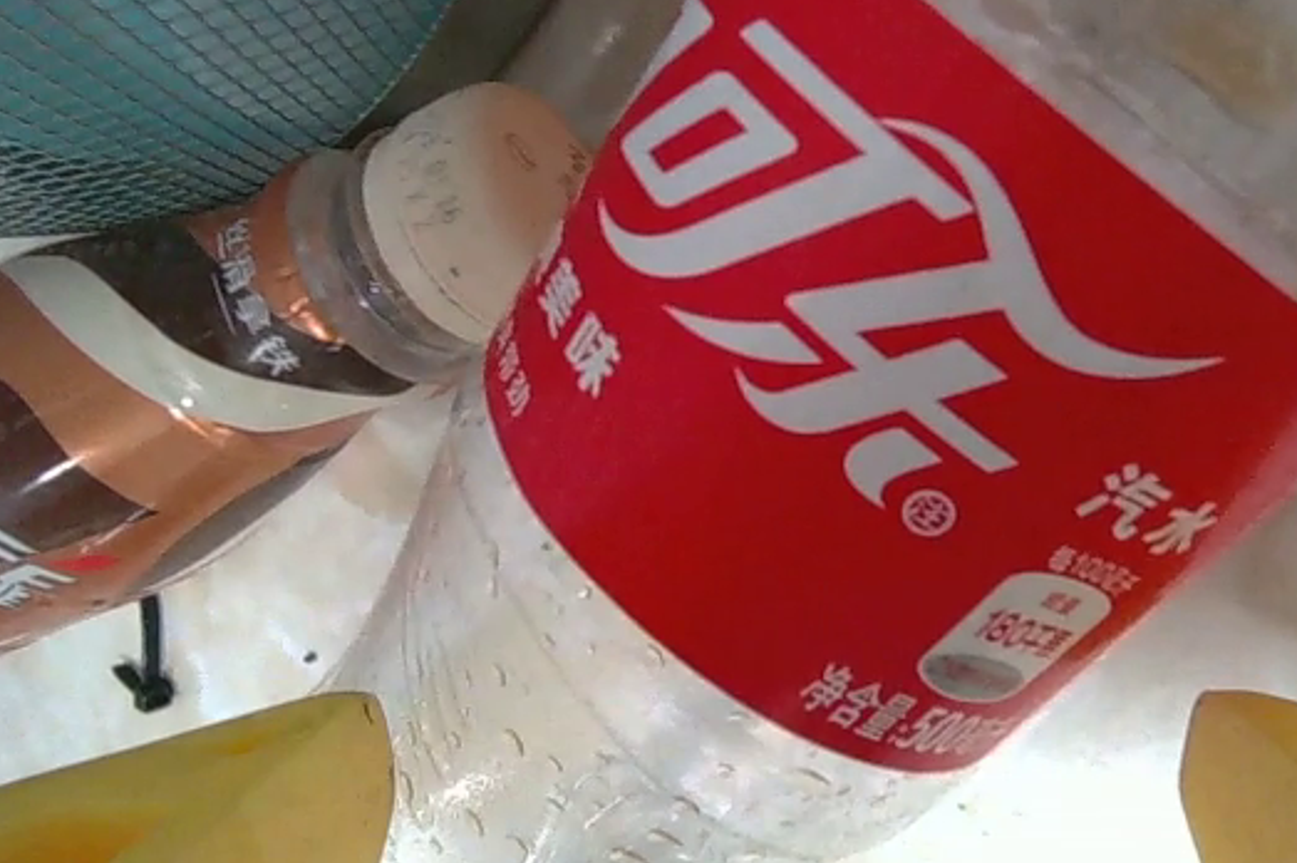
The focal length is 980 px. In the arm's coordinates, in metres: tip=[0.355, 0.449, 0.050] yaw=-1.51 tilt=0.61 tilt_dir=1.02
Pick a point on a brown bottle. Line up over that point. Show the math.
Brown bottle: pixel (184, 363)
Where the gripper would land: (790, 741)
Error right in the image ≈ -0.088 m
Error up in the image ≈ 0.032 m
Image right, in the arm's axes = (cos(yaw), sin(yaw)) = (cos(-1.51), sin(-1.51)) = (0.061, -0.998)
Image up, in the arm's axes = (-sin(yaw), cos(yaw)) = (0.998, 0.061)
Move = error right × image right + error up × image up = -0.088 × (0.061, -0.998) + 0.032 × (0.998, 0.061) = (0.027, 0.090) m
Target = tip + move = (0.355, 0.449) + (0.027, 0.090) = (0.382, 0.539) m
Distance to move = √(0.027² + 0.090²) = 0.094 m
Lined up before the move (within 0.02 m)? 0.094 ≥ 0.02, so no
